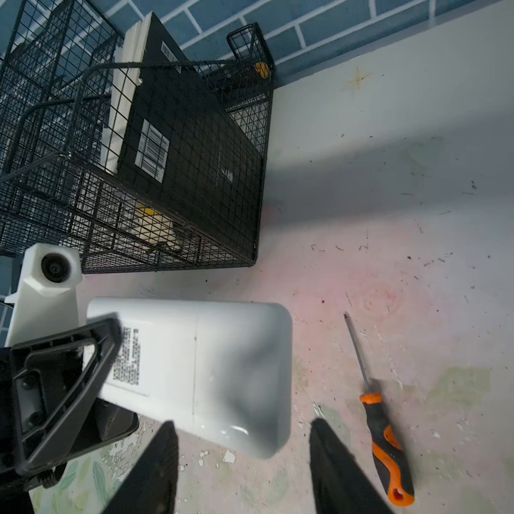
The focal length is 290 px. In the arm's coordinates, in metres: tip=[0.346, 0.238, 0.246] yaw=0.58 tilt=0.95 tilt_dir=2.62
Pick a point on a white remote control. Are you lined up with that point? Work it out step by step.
White remote control: at (222, 356)
Where the gripper would land if lowered straight down: (258, 429)
Gap right in the picture ~ -0.014 m
Gap up in the picture ~ 0.025 m
Picture right, in the arm's axes = (cos(yaw), sin(yaw)) = (cos(0.58), sin(0.58)) = (0.836, 0.548)
Picture up, in the arm's axes = (-sin(yaw), cos(yaw)) = (-0.548, 0.836)
Move = gap right * picture right + gap up * picture up = -0.014 * (0.836, 0.548) + 0.025 * (-0.548, 0.836) = (-0.025, 0.013) m
Target = tip + move = (0.346, 0.238) + (-0.025, 0.013) = (0.321, 0.251) m
Length of the move = sqrt((-0.025)**2 + 0.013**2) = 0.028 m
Lined up (within 0.02 m)? 0.028 >= 0.02, so no
